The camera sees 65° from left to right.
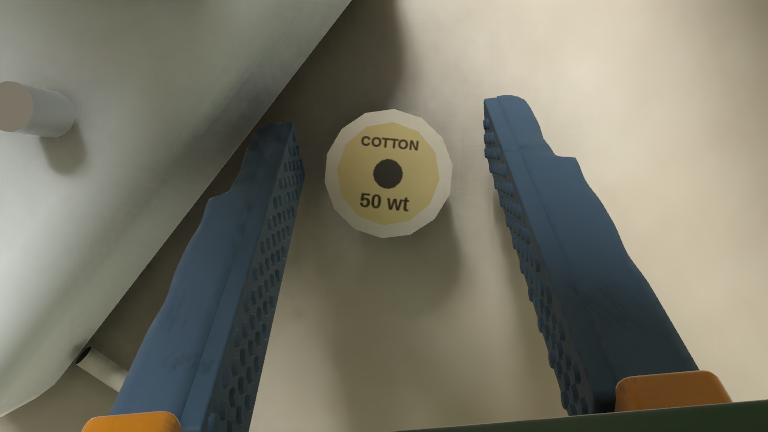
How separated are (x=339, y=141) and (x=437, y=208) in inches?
1.16

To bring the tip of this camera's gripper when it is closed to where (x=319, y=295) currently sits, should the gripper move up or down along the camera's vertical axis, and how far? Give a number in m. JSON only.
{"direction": "down", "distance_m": 0.047}

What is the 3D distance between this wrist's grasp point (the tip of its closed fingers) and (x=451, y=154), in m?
0.029

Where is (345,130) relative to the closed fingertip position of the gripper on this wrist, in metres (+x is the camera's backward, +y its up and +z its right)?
(0.016, 0.000, -0.012)

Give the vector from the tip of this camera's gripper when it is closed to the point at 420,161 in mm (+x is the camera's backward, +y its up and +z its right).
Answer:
(17, -8, 7)

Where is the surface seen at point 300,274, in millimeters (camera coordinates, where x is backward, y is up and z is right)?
(-194, -19, -27)

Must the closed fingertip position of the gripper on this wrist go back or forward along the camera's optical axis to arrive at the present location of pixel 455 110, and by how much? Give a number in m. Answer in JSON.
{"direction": "forward", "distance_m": 0.021}

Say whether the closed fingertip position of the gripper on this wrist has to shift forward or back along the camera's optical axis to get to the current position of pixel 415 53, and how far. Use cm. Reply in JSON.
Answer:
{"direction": "forward", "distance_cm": 2.1}

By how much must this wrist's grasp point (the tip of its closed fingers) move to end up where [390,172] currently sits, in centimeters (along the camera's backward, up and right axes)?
(1.7, -1.1, 0.0)

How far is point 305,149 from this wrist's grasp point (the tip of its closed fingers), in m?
0.037

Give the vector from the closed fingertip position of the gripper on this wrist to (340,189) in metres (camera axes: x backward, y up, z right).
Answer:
(0.016, -0.015, -0.013)

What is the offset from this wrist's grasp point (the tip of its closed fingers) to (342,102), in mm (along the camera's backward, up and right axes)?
(-23, 14, -15)

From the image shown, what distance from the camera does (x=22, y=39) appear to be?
0.134 metres

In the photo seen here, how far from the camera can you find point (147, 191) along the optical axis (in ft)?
0.469

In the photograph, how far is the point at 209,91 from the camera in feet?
0.451

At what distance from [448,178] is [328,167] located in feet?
0.098

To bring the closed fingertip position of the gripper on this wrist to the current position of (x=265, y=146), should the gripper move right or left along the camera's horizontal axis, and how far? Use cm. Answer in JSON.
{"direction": "left", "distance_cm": 3.1}

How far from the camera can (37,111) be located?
12.1 cm

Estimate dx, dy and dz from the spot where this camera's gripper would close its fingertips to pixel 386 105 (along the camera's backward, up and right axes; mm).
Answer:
(-22, 13, -1)

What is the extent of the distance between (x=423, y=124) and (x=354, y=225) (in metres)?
0.030
